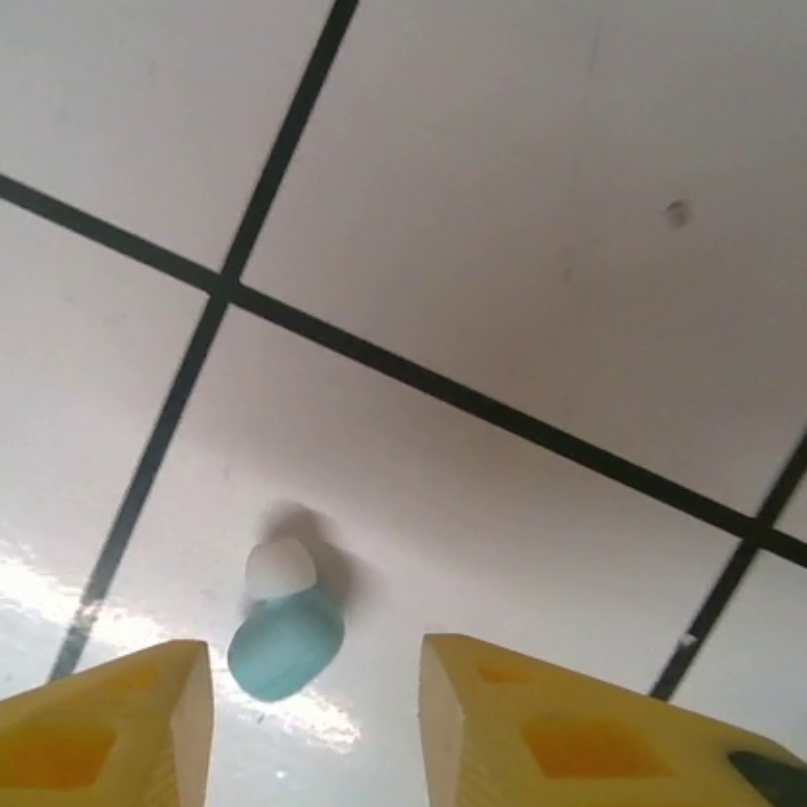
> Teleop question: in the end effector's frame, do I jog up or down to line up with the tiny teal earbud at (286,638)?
down
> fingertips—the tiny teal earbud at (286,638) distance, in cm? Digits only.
3.5
